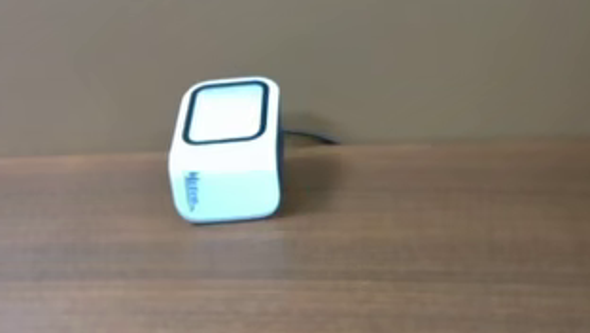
How far is point (157, 106) from where the picture was taken? Roughly is fine. Reply in plain English.
Answer:
In this image, the depth of point (157, 106) is roughly 668 mm.
What's the distance between point (19, 205) and the scanner @ (227, 150)? Roughly is fine. Reply in plain English.
Answer:
The Euclidean distance from point (19, 205) to the scanner @ (227, 150) measures 233 mm.
How far back from the lens is the scanner @ (227, 150)? Roughly is fine. Reply in plain English.
Answer:
From the viewpoint of this photo, the scanner @ (227, 150) is 514 mm away.
What's the 3D distance point (379, 192) to point (210, 237)? Roughly is fine. Reply in plain English.
Answer:
Taking depth into account, point (379, 192) and point (210, 237) are 149 mm apart.
Tell me whether point (379, 192) is closer to the camera than point (12, 173).
Answer:
yes
Tell which is farther away: point (280, 292) or point (19, 205). Reply in plain English.
Answer:
Between point (280, 292) and point (19, 205), the greater distance from the camera belongs to point (19, 205).
